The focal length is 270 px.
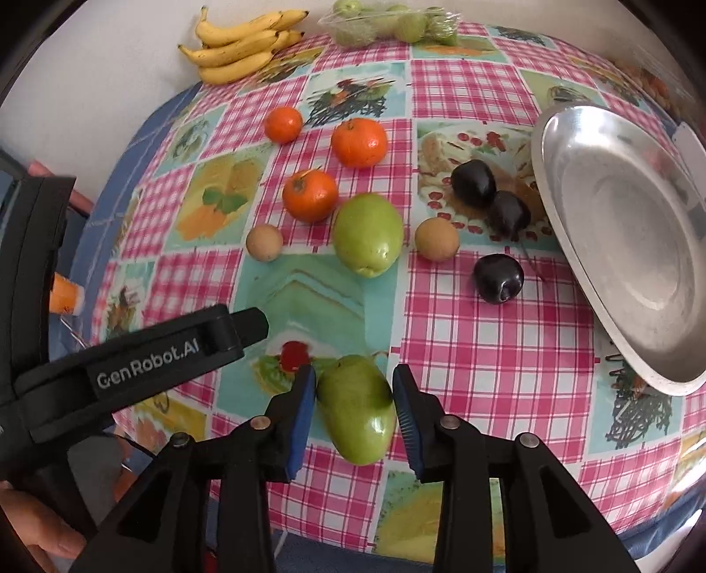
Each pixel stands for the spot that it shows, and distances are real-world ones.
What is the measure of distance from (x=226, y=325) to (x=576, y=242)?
7.75 inches

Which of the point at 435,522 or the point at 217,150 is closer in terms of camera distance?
the point at 435,522

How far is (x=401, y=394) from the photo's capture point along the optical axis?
9.9 cm

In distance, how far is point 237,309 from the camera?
0.18m

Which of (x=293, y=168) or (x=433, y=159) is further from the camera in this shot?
(x=293, y=168)

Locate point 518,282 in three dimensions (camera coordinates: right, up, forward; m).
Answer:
(0.085, 0.011, 0.120)

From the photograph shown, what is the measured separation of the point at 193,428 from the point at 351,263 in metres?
0.17

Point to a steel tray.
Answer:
[569, 146]

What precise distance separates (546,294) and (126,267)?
419 millimetres

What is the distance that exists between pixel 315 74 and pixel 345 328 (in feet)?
1.02

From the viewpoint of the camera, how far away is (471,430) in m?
0.07

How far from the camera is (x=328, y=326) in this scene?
16.1 centimetres

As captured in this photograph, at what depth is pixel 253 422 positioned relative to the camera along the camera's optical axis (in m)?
0.08

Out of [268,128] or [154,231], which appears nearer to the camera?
[268,128]

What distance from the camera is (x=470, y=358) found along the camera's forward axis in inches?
5.29

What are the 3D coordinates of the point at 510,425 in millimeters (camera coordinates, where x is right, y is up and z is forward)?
(86, -67, 118)

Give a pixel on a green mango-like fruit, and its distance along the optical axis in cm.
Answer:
(358, 410), 9.9 cm

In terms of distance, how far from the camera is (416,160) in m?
0.17

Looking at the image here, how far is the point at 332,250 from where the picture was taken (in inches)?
6.84
